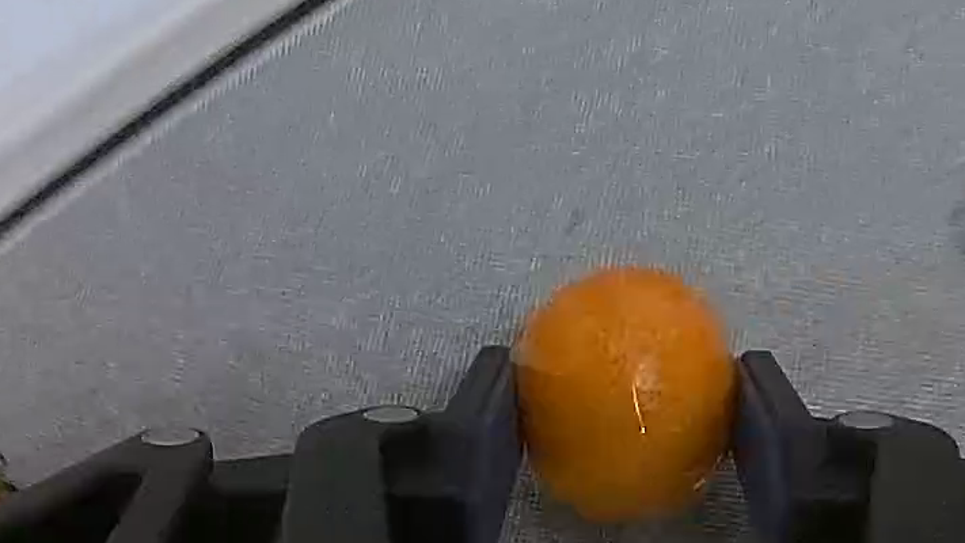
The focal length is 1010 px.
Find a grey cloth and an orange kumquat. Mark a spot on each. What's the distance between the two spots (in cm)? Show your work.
Grey cloth: pixel (933, 37), depth ≈ 20.0 cm
Orange kumquat: pixel (623, 390), depth ≈ 13.0 cm
Offset in the image plane ≈ 8.2 cm
Depth offset = 20.0 − 13.0 = 7.0 cm
Distance = √(offset in the image plane² + depth offset²) = √(8.2² + 7.0²) = 10.8 cm
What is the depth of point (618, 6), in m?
0.211
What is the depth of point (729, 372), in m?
0.138
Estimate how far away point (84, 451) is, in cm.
17.6
